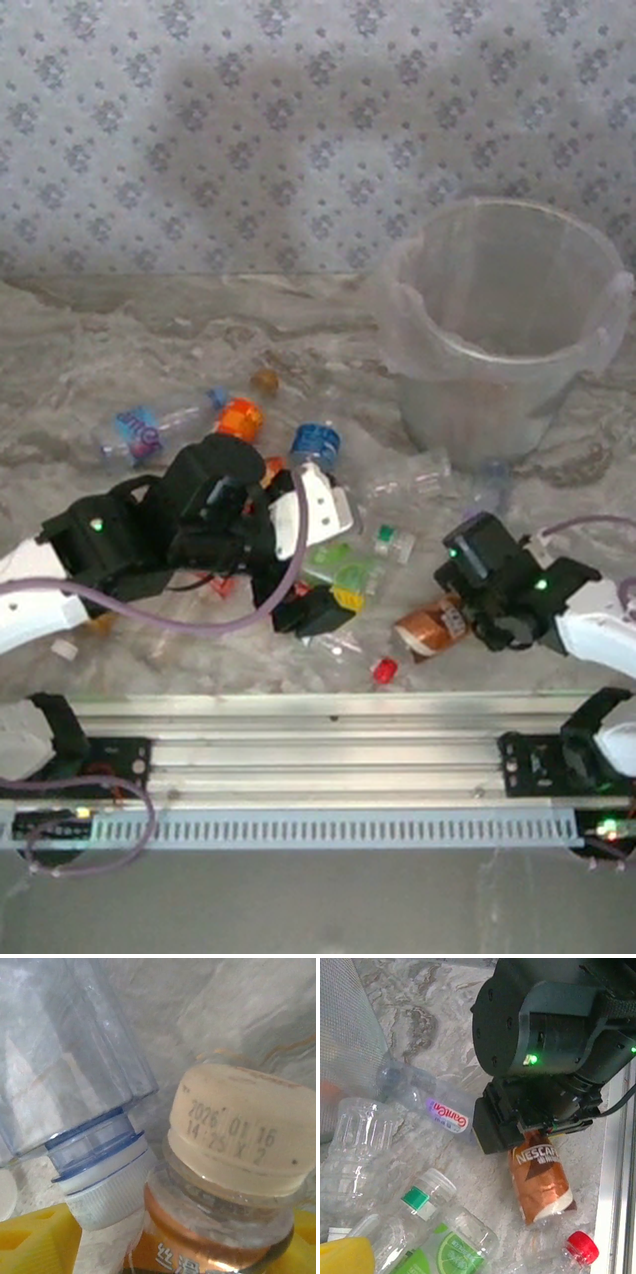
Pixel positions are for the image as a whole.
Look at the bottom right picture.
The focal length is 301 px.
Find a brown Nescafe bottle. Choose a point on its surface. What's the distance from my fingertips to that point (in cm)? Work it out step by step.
Where the fingertips would meet: pixel (522, 1254), depth ~ 9.3 cm
Brown Nescafe bottle: pixel (538, 1180), depth ~ 30.5 cm
Ahead = object depth - fingertip depth = 30.5 - 9.3 = 21.2 cm
Right of the fingertips ~ 2.0 cm
Down from the fingertips ~ 0.4 cm
Total distance = sqrt(ahead**2 + right**2 + down**2) = sqrt(21.2**2 + 2.0**2 + 0.4**2) = 21.3 cm
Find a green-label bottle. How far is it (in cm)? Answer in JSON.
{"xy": [422, 1256], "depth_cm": 27.3}
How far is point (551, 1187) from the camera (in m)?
0.305
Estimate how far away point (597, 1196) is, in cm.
35.5
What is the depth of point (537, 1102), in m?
0.273
